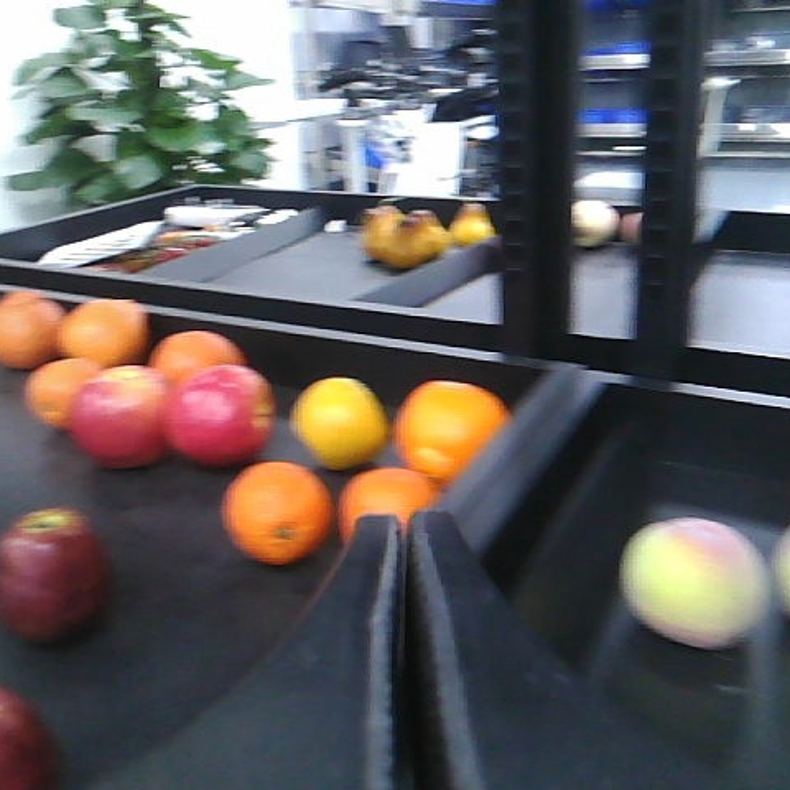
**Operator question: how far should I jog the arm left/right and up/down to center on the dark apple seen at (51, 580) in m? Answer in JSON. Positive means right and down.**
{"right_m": -0.207, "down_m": 0.229}

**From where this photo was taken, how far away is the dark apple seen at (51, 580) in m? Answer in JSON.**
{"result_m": 0.501}

